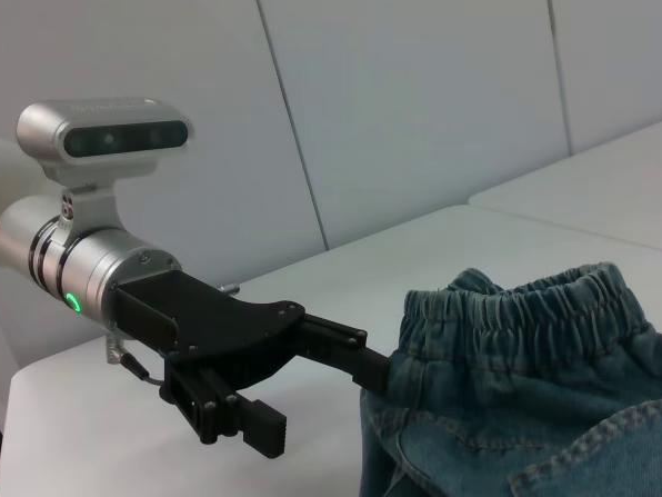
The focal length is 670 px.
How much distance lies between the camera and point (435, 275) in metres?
0.69

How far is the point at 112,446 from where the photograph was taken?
53.1cm

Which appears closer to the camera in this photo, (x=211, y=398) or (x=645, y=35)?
(x=211, y=398)

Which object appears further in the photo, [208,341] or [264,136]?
[264,136]

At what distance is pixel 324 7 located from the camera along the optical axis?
2.624ft

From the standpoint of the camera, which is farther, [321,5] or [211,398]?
[321,5]

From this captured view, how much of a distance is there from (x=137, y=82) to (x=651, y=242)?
1.809ft

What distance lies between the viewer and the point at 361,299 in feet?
2.22

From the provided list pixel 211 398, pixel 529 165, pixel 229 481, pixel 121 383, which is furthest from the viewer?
pixel 529 165

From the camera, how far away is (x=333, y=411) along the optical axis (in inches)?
19.41

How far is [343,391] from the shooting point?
0.52m

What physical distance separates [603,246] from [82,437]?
49.7 centimetres

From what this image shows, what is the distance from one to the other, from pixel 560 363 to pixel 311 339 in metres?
0.14

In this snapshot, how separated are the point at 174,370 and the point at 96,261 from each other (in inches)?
4.33

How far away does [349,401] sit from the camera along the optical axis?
19.65 inches

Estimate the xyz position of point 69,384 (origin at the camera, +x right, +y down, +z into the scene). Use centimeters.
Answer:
(-25.9, 13.5, 67.2)

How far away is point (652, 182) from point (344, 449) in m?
0.53

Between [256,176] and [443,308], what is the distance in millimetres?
469

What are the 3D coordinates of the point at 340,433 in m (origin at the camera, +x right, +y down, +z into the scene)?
(0.007, 0.127, 0.464)

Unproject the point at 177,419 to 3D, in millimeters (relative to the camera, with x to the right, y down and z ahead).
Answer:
(-124, 138, 543)

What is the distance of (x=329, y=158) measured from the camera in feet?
2.78

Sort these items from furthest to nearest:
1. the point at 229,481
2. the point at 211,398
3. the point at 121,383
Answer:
the point at 121,383 > the point at 229,481 > the point at 211,398

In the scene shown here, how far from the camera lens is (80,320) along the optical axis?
793 millimetres
